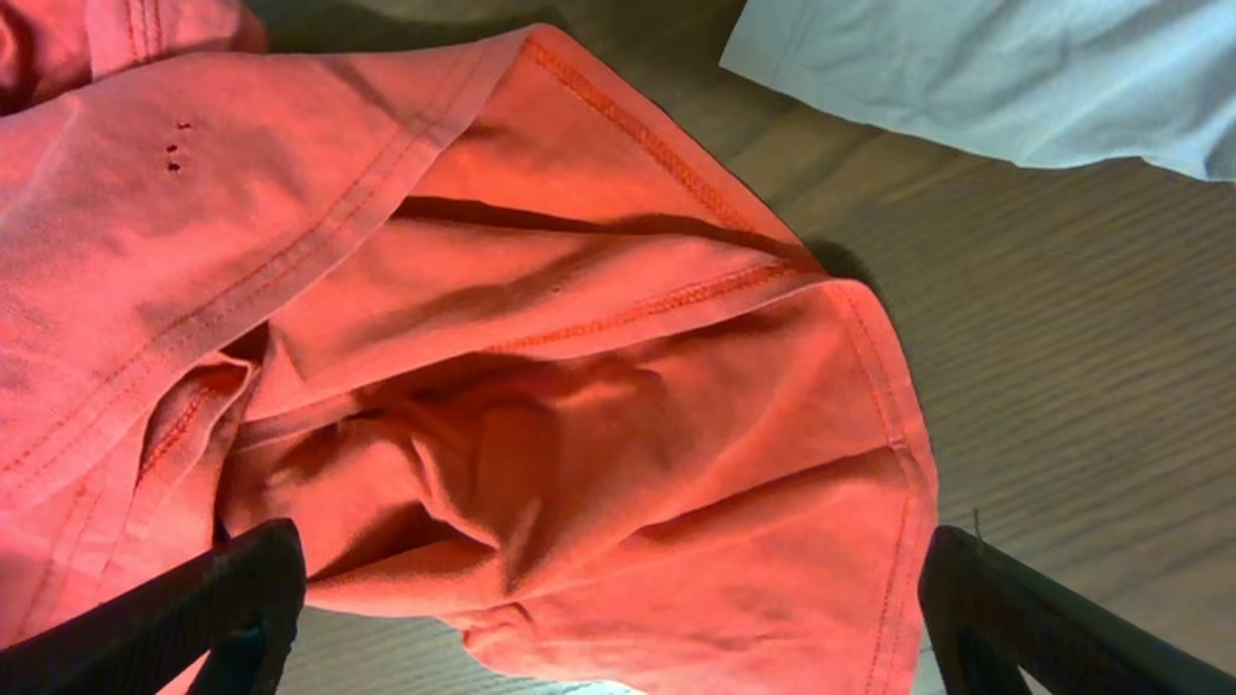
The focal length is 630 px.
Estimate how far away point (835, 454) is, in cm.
21.9
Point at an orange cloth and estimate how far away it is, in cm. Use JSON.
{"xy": [414, 311], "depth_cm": 20.4}
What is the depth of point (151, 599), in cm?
6.8
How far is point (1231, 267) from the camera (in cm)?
20.3
